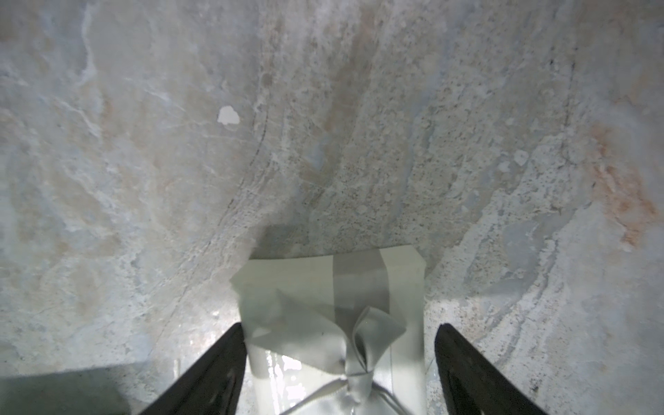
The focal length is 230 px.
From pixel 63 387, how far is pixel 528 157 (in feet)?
0.801

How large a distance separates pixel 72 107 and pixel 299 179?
0.317 feet

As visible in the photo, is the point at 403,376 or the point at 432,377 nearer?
the point at 403,376

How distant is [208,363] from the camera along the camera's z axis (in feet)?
0.234

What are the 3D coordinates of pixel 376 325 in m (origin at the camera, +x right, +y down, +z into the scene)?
(0.014, 0.042, 0.087)

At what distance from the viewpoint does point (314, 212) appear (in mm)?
104

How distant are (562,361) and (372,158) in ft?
0.451

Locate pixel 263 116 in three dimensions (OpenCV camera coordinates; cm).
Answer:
(-3.1, -3.5, 9.8)

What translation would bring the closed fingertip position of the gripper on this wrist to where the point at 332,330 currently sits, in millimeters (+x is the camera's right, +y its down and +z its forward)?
(-3, -8, -9)

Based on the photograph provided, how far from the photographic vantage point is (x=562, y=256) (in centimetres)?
11.0

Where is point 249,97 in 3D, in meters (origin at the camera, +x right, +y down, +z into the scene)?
(-0.036, -0.042, 0.096)

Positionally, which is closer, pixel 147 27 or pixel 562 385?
pixel 147 27

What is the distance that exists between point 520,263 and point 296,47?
0.134 m

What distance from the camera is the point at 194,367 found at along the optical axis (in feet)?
0.230

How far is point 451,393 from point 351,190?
79 mm

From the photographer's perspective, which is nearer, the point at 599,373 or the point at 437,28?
the point at 437,28

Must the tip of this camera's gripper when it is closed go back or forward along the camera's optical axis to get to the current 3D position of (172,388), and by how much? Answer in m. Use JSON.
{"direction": "back", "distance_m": 0.032}

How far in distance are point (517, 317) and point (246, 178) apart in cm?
14.3

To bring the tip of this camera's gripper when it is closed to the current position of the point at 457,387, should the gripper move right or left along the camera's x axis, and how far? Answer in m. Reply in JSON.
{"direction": "right", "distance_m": 0.041}

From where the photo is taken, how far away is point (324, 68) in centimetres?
9.5

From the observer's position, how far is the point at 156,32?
0.092 metres

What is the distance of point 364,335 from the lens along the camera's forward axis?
0.086 meters

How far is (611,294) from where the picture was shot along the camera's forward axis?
0.371 ft

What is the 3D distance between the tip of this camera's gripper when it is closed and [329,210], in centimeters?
5.0

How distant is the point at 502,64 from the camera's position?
0.096 meters
